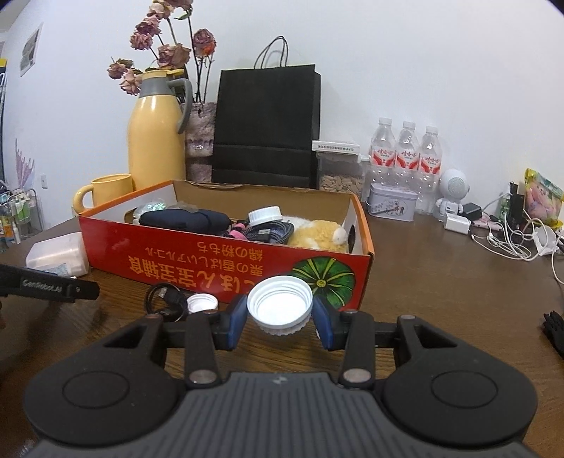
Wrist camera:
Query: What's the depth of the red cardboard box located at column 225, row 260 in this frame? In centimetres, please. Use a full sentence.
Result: The red cardboard box located at column 225, row 260 appears at a camera distance of 22.0 centimetres.
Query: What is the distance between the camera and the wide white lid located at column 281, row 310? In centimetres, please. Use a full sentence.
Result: The distance between the lens and the wide white lid located at column 281, row 310 is 14.3 centimetres.
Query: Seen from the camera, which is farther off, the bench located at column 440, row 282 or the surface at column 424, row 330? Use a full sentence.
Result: Out of the bench located at column 440, row 282 and the surface at column 424, row 330, the one further from the camera is the bench located at column 440, row 282.
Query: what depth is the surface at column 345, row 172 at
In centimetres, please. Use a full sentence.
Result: From where the picture was taken, the surface at column 345, row 172 is about 55.2 centimetres away.
